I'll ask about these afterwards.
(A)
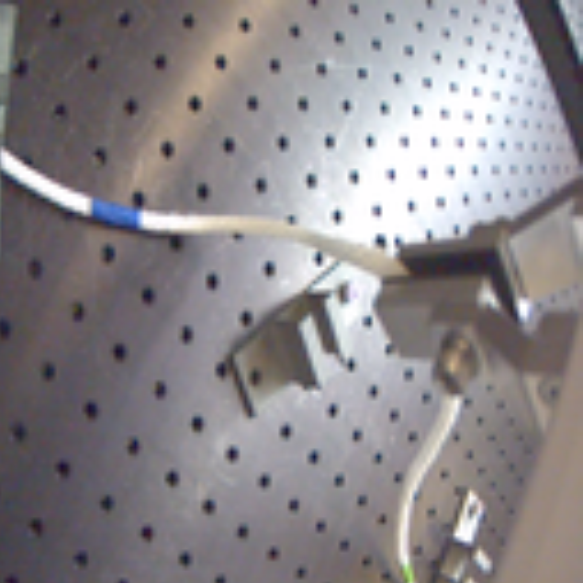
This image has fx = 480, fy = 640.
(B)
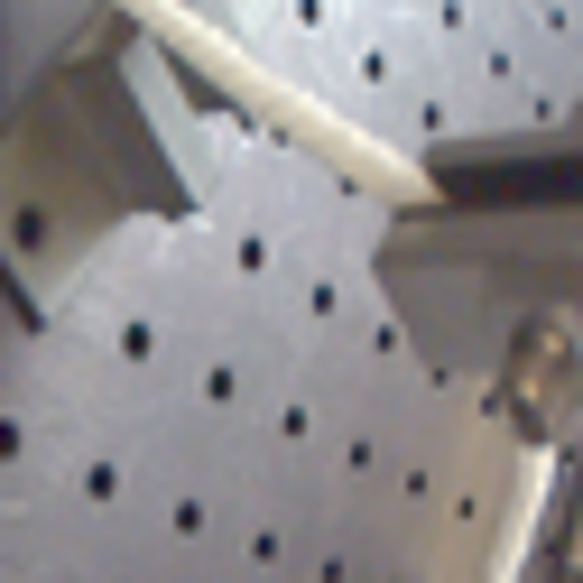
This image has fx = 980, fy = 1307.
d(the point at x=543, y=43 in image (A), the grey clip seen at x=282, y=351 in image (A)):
0.683 metres.
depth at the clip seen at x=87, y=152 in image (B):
0.199 metres.
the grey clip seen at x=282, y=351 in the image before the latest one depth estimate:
0.265 metres.
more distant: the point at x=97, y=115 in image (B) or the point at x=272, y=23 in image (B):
The point at x=272, y=23 in image (B).
